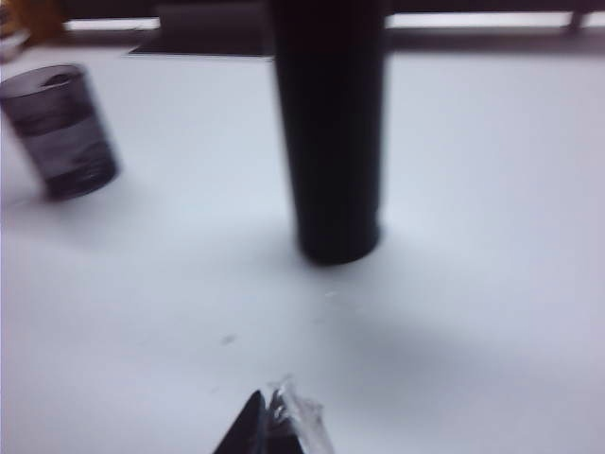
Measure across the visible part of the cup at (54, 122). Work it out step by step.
True span: about 12.4 cm
Endpoints: (35, 69), (81, 195)
Span in pixels = sqrt((81 - 35)^2 + (195 - 69)^2) = 134 px
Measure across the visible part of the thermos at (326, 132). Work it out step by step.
True span: about 5.5 cm
Endpoints: (284, 132), (381, 132)
Span in pixels = 381 - 284 = 97 px
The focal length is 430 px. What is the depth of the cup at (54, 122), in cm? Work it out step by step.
Distance = focal length * true span / span in pixels = 430 * 12.4 / 134 = 39.8 cm
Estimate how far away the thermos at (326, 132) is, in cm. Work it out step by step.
Distance = focal length * true span / span in pixels = 430 * 5.5 / 97 = 24.4 cm
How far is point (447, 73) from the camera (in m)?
0.519
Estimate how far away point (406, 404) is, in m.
0.212
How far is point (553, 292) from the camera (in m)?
0.255
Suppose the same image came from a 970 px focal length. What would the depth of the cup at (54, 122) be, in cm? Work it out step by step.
Distance = focal length * true span / span in pixels = 970 * 12.4 / 134 = 89.8 cm
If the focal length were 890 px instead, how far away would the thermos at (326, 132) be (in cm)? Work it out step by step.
Distance = focal length * true span / span in pixels = 890 * 5.5 / 97 = 50.5 cm
